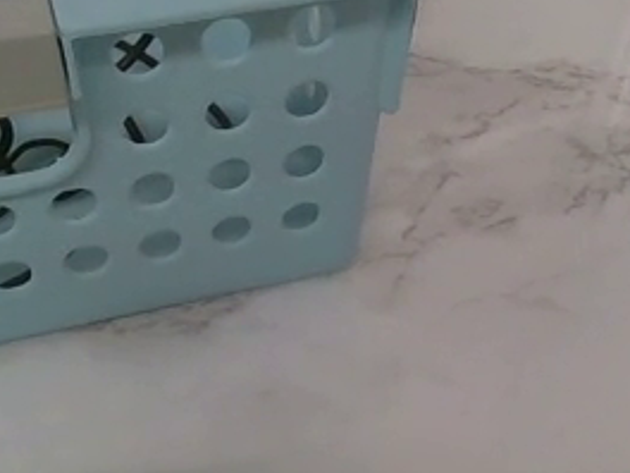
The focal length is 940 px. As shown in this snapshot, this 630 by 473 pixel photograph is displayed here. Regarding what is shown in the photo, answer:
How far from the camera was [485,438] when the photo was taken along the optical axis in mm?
185

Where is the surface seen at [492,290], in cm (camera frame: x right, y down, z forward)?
(4.1, 1.2, 21.4)

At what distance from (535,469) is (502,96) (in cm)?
12.1

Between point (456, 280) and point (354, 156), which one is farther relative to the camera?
point (456, 280)

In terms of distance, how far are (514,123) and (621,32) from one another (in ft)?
0.200

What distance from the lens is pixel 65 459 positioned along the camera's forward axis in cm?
17.9

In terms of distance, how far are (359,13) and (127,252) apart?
0.213 feet

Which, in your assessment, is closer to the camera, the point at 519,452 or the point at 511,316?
the point at 519,452

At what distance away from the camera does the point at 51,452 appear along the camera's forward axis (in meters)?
0.180

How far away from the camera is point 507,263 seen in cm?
22.0

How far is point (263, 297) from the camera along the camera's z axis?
0.688ft

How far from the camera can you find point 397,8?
0.528 feet

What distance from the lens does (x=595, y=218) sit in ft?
0.761

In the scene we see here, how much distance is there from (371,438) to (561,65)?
14.4 centimetres

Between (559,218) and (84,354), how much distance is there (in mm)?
117

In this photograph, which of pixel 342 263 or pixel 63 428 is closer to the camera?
pixel 63 428

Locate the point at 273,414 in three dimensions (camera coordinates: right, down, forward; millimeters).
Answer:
(-8, 36, 188)

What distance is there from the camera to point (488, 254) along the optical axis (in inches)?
8.74

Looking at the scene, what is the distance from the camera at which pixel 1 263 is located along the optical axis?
18.1cm

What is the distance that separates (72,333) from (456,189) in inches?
3.94

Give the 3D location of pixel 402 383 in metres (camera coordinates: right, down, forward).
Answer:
(0.018, 0.031, 0.194)
